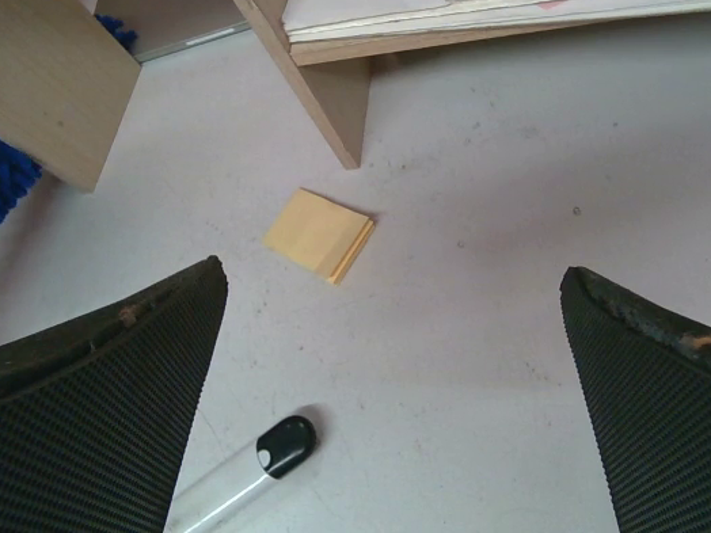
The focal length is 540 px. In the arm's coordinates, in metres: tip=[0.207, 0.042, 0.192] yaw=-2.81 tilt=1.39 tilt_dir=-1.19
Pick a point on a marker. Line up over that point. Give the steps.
Marker: at (254, 471)
Going straight down, the gripper lands at: (484, 399)
Gap right in the image ~ -0.133 m
Gap up in the image ~ -0.038 m
Image right, in the arm's axes = (cos(yaw), sin(yaw)) = (cos(-2.81), sin(-2.81)) = (-0.946, -0.326)
Image up, in the arm's axes = (-sin(yaw), cos(yaw)) = (0.326, -0.946)
Move = gap right * image right + gap up * image up = -0.133 * (-0.946, -0.326) + (-0.038) * (0.326, -0.946) = (0.113, 0.079) m
Goal = tip + move = (0.207, 0.042) + (0.113, 0.079) = (0.320, 0.121) m
Length of the move = sqrt(0.113**2 + 0.079**2) = 0.138 m
Lined up already (within 0.02 m)? 0.138 >= 0.02, so no
